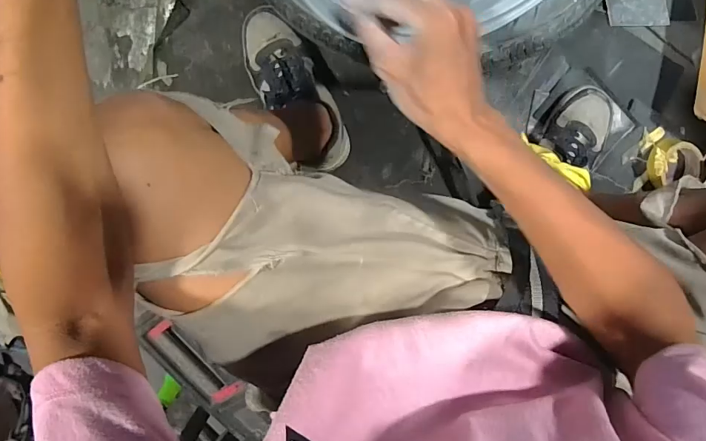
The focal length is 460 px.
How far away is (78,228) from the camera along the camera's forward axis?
0.640 ft

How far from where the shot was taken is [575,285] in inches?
12.17

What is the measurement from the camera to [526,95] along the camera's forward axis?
2.120 ft

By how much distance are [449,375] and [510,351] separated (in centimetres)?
5.9

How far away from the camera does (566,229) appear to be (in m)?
0.293

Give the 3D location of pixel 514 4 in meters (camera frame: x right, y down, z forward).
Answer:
(0.185, -0.258, 0.470)

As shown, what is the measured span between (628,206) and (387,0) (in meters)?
0.361

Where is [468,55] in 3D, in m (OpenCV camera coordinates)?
(0.079, -0.117, 0.298)

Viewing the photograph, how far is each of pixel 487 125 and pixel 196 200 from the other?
20.4cm

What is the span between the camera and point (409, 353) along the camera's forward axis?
1.020ft

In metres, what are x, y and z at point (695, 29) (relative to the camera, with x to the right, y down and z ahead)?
(0.579, -0.341, 0.569)

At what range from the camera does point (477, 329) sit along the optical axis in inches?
13.41

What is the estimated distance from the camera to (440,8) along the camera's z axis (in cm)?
28.7

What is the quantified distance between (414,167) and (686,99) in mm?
504

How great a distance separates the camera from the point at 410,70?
1.002 feet

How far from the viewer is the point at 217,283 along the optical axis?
0.287m
